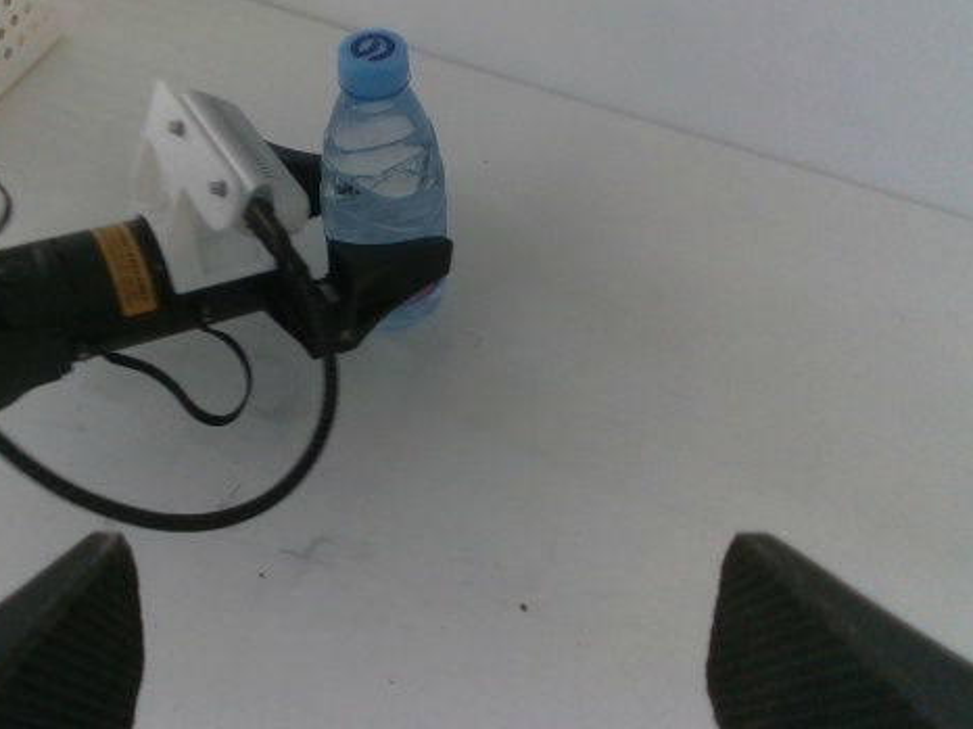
would 200 mm of forward travel leave the gripper short of the bottle @ (378, 155)
Return a boolean.
True
left/right + up/down from the gripper axis to the bottle @ (378, 155)
Answer in a sentence.
That's 6 mm to the left and 6 mm up.
